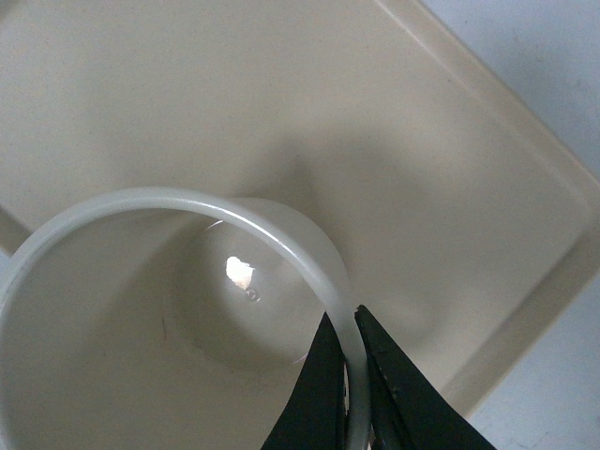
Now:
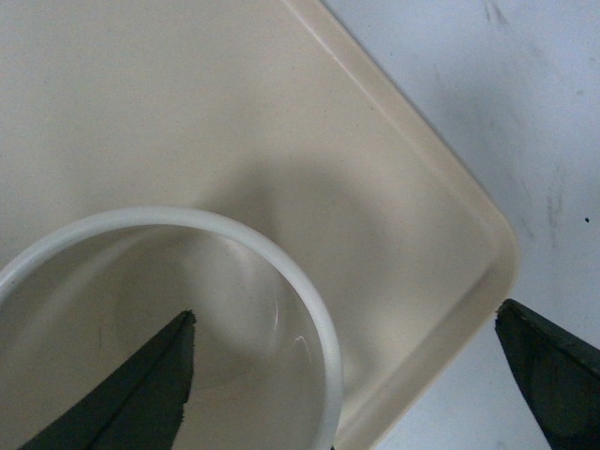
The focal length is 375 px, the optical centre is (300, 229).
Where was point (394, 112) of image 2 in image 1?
[470, 80]
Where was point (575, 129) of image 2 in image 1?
out of view
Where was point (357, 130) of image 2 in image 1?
[433, 102]
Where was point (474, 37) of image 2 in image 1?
out of view
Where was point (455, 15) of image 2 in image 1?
out of view
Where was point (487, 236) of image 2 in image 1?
[576, 202]
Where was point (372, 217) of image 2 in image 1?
[451, 188]
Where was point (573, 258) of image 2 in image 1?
out of view
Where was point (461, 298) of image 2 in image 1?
[548, 268]
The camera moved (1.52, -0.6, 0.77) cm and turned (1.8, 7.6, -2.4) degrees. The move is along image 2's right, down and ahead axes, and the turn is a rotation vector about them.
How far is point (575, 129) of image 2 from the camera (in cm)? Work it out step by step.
In image 1: out of view, so can't triangulate
Estimated depth ≈ 21.7 cm
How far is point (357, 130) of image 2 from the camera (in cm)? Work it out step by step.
In image 1: (433, 102)
Lens distortion: small
Without the rotation = (433, 102) rotated by (-1.8, -7.6, 2.4) degrees = (383, 124)
Shift in x = 383 - 357 = 26 px
Pixels from centre = 383 - 300 = 83 px
Depth = (focal length * move right - pixels from centre * move ahead) / shift = (375 * 1.52 - 83 * 0.77) / 26 = (570 - 63.91) / 26 = 506.09 / 26 = 19.5 cm
